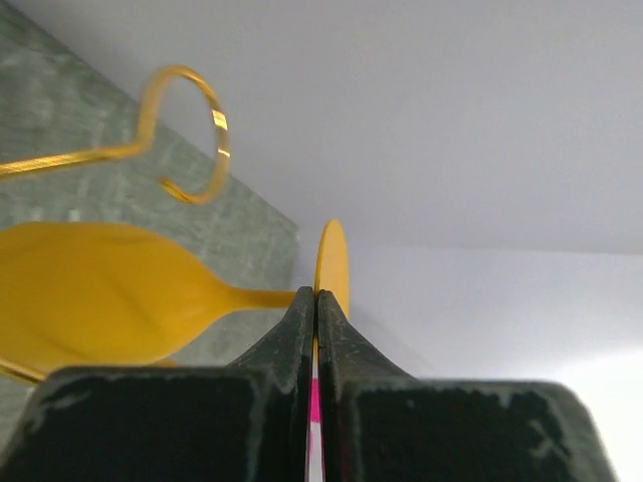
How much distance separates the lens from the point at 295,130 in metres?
0.514

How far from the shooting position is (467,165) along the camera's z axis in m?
0.526

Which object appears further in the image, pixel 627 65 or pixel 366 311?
pixel 366 311

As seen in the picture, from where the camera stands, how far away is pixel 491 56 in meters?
0.330

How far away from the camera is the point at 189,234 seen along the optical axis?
23.79 inches

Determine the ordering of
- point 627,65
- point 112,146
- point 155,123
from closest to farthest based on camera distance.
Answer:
point 627,65
point 112,146
point 155,123

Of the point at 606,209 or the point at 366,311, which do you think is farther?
the point at 366,311

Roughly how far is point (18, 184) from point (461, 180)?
0.533 metres

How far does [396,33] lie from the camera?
1.065ft

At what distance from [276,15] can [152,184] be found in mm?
296

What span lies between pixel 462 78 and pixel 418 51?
0.055 meters

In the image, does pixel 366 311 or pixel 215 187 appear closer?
pixel 215 187

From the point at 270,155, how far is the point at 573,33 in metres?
0.411

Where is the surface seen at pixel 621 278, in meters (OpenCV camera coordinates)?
(0.614, 0.072, 0.793)

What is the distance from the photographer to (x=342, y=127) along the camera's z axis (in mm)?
486

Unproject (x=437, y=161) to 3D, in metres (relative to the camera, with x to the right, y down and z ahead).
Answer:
(0.158, -0.111, 0.530)

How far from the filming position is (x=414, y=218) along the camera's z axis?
76.5 cm

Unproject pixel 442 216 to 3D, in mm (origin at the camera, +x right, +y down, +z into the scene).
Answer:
(227, -50, 729)

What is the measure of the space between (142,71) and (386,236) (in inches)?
24.25

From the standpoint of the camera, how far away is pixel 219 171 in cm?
66.8

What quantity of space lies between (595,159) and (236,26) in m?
0.426

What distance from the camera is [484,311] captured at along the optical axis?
860 millimetres

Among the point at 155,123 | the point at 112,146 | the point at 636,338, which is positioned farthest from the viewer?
the point at 636,338
